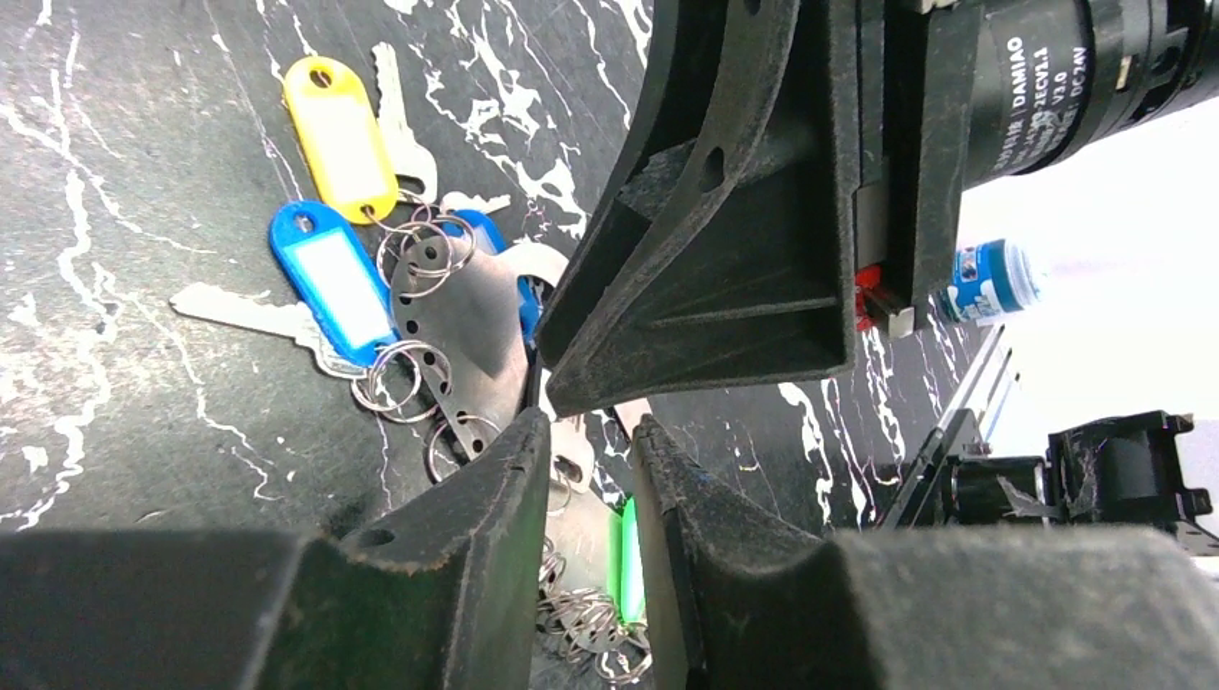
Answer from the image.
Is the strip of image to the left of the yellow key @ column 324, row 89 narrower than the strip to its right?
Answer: yes
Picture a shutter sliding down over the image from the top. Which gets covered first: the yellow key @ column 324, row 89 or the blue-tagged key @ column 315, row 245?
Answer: the yellow key
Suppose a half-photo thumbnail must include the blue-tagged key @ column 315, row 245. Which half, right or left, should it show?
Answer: left
